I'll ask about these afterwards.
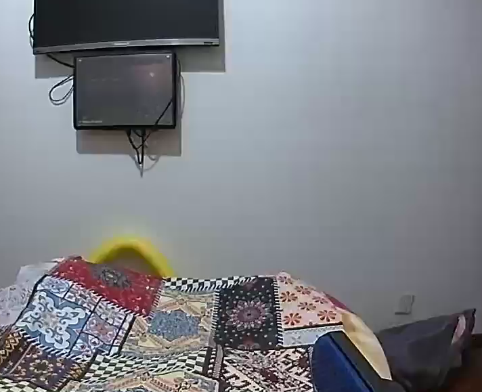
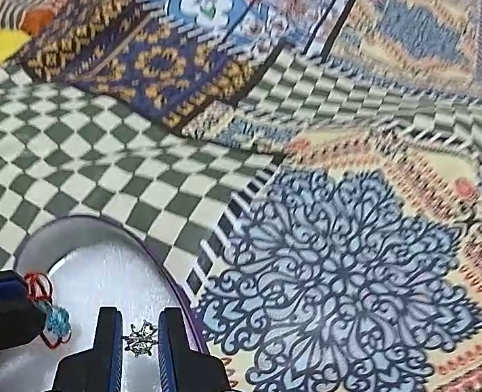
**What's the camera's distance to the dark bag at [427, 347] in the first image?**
~1.49 meters.

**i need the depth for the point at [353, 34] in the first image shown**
~1.57 meters.

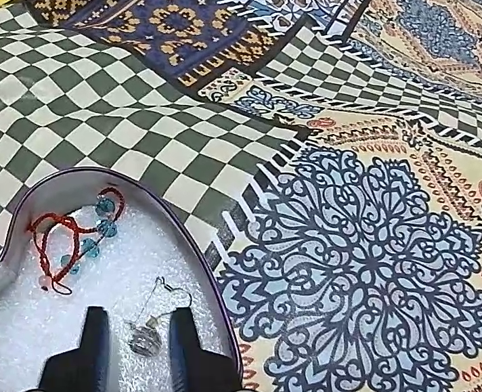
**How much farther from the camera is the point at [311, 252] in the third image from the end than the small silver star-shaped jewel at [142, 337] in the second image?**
1.54 meters.

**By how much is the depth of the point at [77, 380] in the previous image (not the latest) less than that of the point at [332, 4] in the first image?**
1.47 meters.

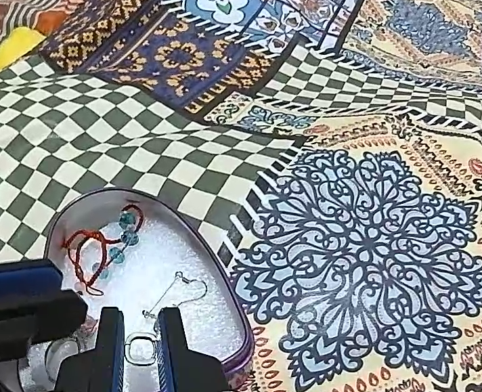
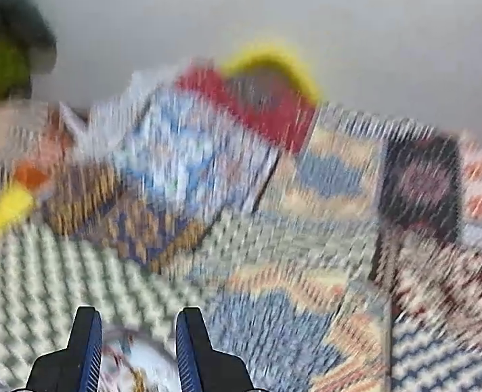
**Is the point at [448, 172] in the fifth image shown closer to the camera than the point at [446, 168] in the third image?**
Nope.

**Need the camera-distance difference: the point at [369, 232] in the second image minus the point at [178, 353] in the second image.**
~0.11 meters.

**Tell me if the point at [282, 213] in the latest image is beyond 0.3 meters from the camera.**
Yep.

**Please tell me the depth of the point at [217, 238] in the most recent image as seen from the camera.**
~0.51 meters.

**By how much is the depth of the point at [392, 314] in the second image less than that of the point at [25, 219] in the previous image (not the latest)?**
0.04 meters.

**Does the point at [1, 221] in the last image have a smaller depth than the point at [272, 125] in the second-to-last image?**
Nope.

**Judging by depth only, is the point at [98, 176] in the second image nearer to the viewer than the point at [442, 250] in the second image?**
Nope.

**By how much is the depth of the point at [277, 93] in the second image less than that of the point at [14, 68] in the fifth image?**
1.17 meters.

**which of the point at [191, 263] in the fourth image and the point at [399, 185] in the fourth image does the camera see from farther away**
The point at [399, 185] in the fourth image.

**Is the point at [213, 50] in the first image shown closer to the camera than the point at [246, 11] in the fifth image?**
Nope.

